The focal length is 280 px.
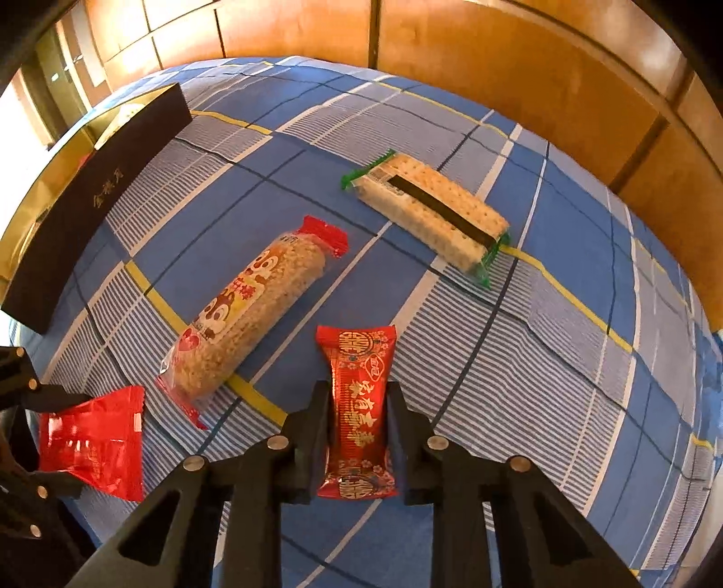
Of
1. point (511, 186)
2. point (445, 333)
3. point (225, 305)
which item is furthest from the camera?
point (511, 186)

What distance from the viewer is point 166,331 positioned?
12.7 centimetres

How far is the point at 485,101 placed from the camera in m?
0.250

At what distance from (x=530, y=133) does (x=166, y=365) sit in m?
0.390

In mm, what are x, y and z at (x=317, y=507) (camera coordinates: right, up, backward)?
(-16, -83, -100)

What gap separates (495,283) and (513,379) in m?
0.056

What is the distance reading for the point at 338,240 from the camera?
12.6 centimetres

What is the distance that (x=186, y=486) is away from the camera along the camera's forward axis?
52mm

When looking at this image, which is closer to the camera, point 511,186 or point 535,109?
point 511,186

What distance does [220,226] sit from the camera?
0.511ft

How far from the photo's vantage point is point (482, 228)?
0.466 ft

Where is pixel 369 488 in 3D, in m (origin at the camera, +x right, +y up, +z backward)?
(0.006, -0.070, -0.097)

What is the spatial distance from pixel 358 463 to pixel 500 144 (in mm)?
282

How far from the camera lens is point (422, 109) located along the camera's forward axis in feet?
0.716

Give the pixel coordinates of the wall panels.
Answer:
(520, 64)

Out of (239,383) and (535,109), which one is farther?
(535,109)

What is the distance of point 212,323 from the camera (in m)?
0.105

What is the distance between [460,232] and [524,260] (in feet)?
0.178
